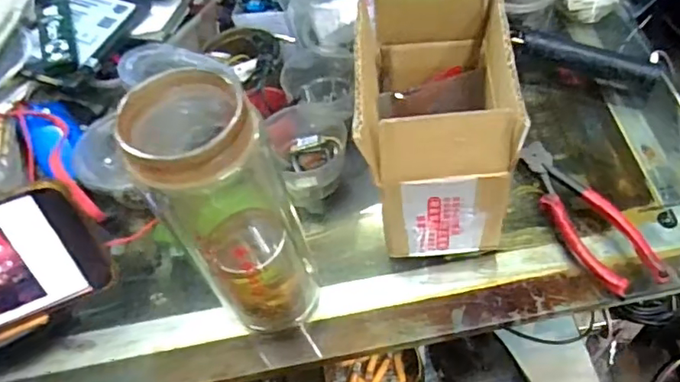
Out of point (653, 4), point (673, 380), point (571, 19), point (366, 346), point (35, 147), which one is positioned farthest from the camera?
point (673, 380)

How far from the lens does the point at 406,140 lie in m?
0.314

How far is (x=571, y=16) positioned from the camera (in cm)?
52.7

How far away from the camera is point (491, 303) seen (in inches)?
14.64

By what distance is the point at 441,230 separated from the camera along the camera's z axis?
373 millimetres

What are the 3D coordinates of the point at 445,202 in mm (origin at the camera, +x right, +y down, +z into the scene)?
(68, 7, 348)

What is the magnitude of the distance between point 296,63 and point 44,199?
214 millimetres

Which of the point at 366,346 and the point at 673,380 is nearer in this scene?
the point at 366,346

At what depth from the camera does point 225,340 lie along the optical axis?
386 mm

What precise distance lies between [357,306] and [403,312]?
0.034m

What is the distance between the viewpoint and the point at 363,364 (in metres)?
0.470

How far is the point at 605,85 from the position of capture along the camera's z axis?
1.569 ft

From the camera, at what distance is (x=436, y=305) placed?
1.238 feet

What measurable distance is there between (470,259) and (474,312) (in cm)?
4.7

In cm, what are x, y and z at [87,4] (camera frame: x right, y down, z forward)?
(-19.3, -14.4, 48.3)

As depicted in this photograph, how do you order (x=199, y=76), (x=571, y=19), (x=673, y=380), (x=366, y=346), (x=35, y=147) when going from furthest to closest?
1. (x=673, y=380)
2. (x=571, y=19)
3. (x=35, y=147)
4. (x=366, y=346)
5. (x=199, y=76)

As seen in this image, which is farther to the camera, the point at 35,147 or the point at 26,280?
the point at 35,147

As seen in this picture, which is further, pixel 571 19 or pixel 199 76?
pixel 571 19

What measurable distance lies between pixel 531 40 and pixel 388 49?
15.6 centimetres

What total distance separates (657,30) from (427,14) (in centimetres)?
38.1

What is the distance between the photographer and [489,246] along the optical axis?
1.259ft

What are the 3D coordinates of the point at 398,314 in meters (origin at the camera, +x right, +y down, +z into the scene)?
(0.042, 0.085, 0.380)

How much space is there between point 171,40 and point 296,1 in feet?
0.338
